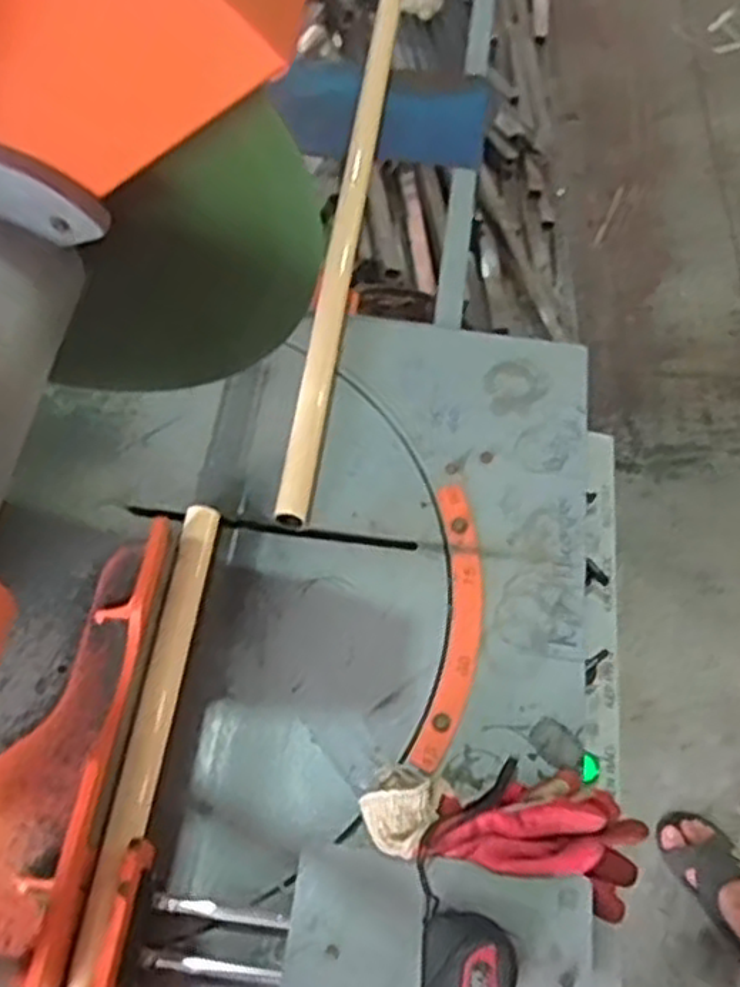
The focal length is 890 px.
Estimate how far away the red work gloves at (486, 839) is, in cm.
63.1
